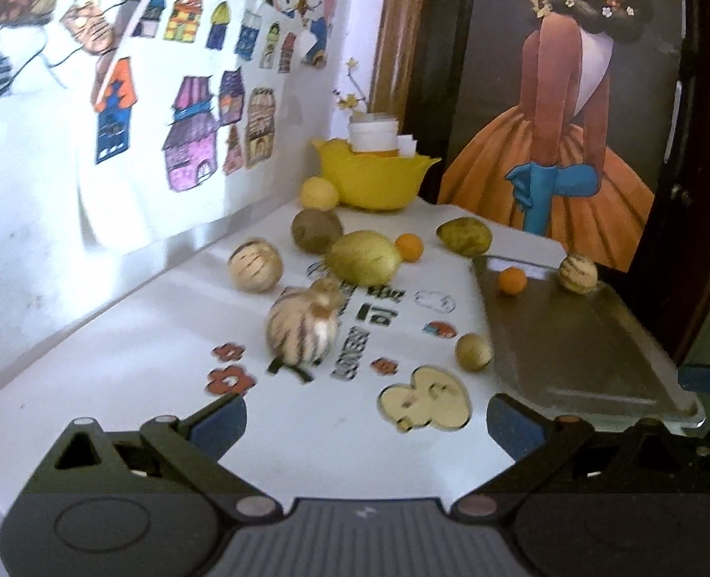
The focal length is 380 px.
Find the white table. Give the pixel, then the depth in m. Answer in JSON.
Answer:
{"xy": [109, 359], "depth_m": 0.211}

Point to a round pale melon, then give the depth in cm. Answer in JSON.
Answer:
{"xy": [255, 271], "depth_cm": 30.7}

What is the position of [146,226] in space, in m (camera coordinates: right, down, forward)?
(-0.171, -0.052, 0.274)

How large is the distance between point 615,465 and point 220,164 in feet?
1.322

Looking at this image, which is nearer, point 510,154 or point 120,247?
point 120,247

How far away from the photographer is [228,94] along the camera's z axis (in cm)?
34.3

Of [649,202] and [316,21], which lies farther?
[649,202]

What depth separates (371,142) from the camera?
0.576 m

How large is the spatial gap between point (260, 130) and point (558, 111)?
29.33 inches

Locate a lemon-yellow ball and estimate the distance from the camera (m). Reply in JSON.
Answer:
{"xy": [319, 193], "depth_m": 0.555}

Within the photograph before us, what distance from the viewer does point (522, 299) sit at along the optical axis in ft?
1.294

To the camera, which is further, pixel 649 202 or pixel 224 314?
pixel 649 202

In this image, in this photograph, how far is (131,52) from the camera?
0.674 ft

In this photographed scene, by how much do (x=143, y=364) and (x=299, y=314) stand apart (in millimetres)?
111

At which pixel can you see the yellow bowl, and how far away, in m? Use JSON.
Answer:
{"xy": [376, 179], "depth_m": 0.566}

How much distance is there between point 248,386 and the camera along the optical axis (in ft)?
0.724

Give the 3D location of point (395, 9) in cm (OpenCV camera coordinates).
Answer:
(7.3, -54.4, 58.6)

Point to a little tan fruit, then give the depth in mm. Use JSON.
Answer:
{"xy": [474, 353], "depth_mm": 259}

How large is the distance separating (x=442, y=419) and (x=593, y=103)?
3.043 ft

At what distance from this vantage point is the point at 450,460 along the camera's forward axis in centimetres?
18.9

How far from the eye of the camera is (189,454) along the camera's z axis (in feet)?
0.256

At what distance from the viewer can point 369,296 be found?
354 millimetres

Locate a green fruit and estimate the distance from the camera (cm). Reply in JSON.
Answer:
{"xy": [465, 237], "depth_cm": 47.7}
